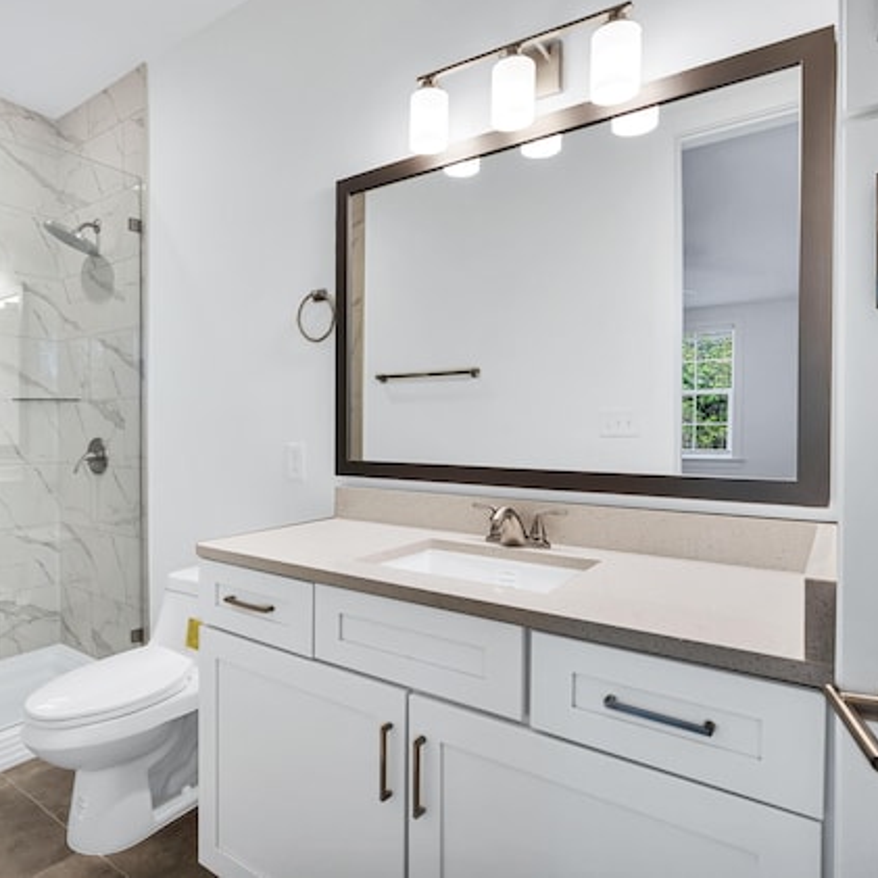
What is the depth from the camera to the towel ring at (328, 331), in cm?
191.7
